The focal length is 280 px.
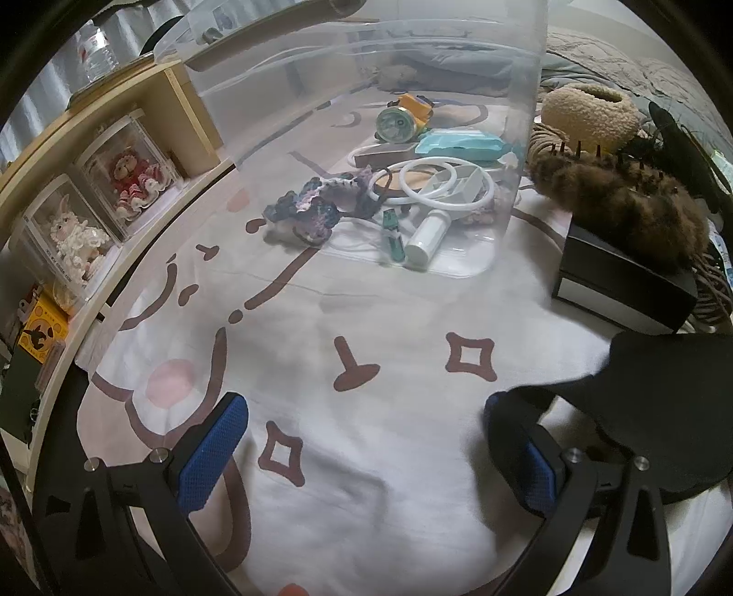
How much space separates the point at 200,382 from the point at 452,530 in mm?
160

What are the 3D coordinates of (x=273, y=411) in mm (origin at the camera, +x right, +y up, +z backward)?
(-46, -49, -132)

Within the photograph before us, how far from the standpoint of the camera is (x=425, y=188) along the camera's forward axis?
0.209 metres

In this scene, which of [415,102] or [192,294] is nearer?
[192,294]

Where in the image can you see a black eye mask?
(664,404)

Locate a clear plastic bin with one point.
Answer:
(522, 136)

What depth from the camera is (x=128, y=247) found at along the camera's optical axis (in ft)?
1.164

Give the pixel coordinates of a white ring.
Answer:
(444, 184)

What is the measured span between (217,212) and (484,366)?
30.4 cm

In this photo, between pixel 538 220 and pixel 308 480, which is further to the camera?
pixel 538 220

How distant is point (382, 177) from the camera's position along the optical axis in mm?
221

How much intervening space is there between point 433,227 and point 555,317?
4.16 inches

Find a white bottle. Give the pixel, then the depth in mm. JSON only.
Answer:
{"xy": [426, 239], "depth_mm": 189}

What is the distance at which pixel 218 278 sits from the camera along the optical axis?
0.214 meters

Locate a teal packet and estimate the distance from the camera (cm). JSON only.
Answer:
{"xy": [462, 142], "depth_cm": 24.0}

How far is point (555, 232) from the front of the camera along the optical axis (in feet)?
0.597

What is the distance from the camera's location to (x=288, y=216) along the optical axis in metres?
0.222

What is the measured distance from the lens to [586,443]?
0.090 m

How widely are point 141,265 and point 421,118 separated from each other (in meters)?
0.462

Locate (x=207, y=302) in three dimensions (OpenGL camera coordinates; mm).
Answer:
(-123, 9, -196)

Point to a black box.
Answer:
(623, 284)

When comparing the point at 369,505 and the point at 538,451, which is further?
the point at 369,505

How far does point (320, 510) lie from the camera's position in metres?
0.100
